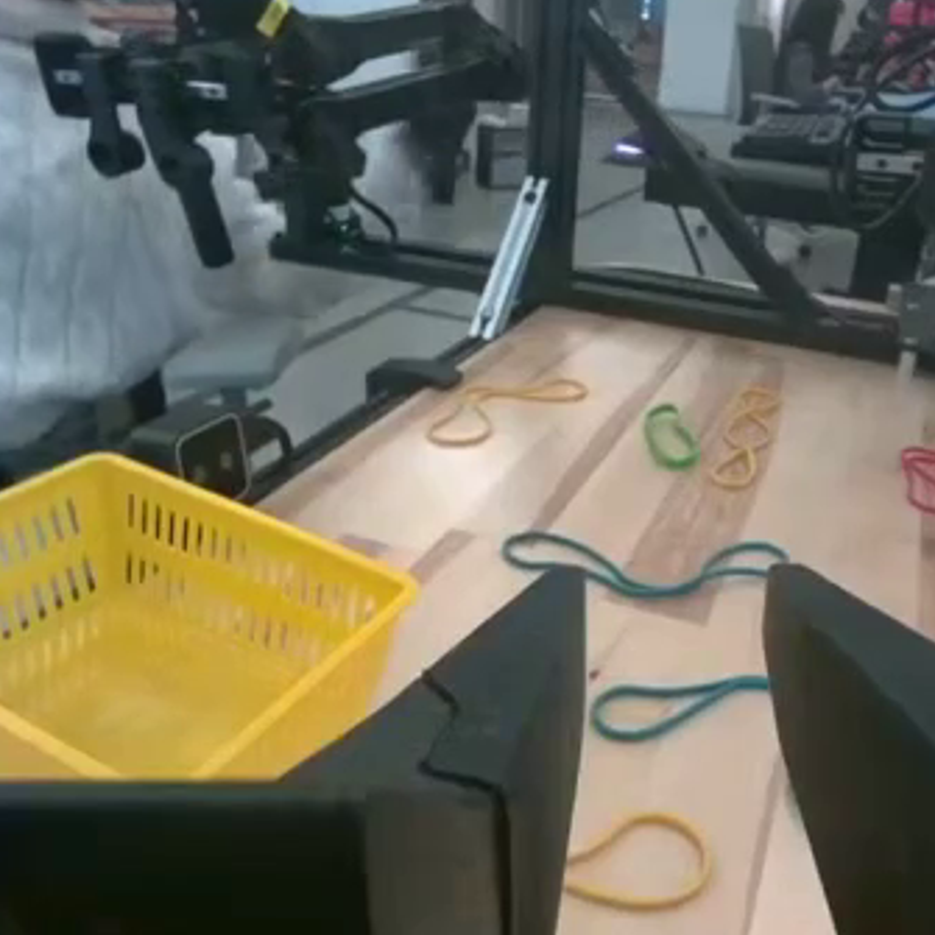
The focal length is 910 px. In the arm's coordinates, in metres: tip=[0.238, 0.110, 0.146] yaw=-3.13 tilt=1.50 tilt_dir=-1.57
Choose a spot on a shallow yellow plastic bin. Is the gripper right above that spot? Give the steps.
Shallow yellow plastic bin: pixel (107, 629)
Spot straight below the gripper: below the picture
Offset right in the picture ≈ -0.173 m
Offset up in the picture ≈ 0.183 m
Picture right, in the arm's axes = (cos(yaw), sin(yaw)) = (cos(-3.13), sin(-3.13)) = (-1.000, -0.012)
Picture up, in the arm's axes = (-sin(yaw), cos(yaw)) = (0.012, -1.000)
Move = offset right × picture right + offset up × picture up = -0.173 × (-1.000, -0.012) + 0.183 × (0.012, -1.000) = (0.175, -0.181) m
Goal = tip + move = (0.238, 0.110) + (0.175, -0.181) = (0.413, -0.071) m
Distance to move = √(0.175² + (-0.181)²) = 0.252 m
Lined up (within 0.02 m)? 0.252 ≥ 0.02, so no
